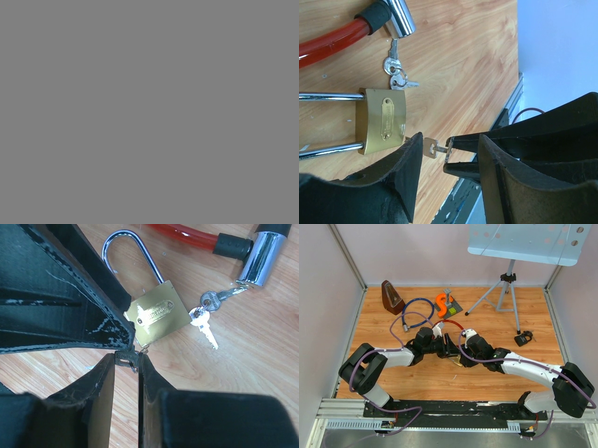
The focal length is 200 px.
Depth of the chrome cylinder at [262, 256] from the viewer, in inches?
6.4 inches.

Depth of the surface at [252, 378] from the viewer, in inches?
7.9 inches.

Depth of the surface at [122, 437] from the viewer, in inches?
9.3 inches.

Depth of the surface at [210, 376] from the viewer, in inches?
8.1 inches.

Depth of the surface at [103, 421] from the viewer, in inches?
3.0 inches.

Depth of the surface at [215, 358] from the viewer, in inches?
8.0 inches.

